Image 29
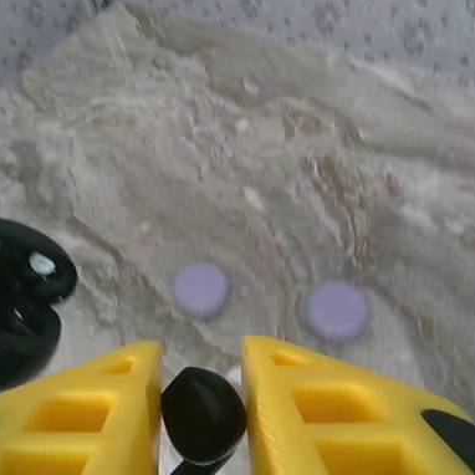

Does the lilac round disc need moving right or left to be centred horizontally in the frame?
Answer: left
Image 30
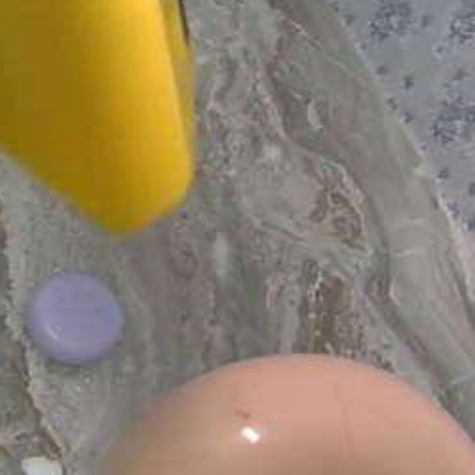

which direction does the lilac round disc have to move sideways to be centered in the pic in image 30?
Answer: right
